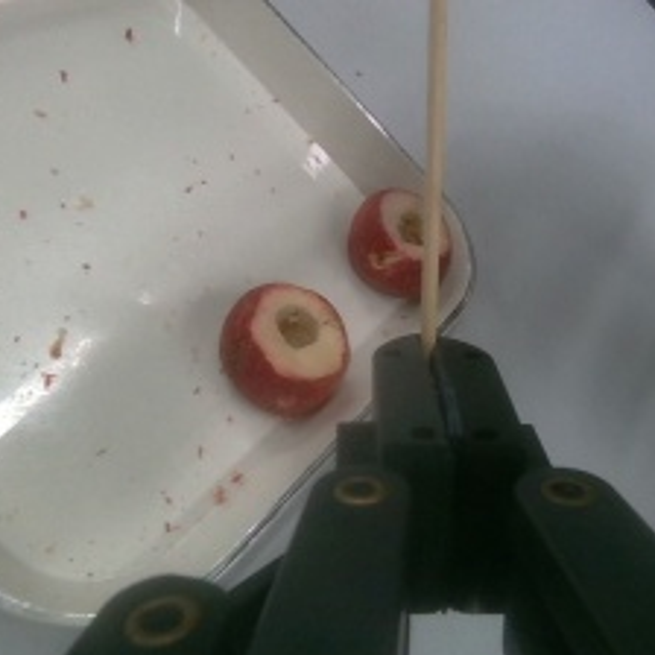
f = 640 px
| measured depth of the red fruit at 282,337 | 140 millimetres. |
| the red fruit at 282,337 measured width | 29 millimetres. |
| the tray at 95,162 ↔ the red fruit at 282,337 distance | 65 millimetres. |
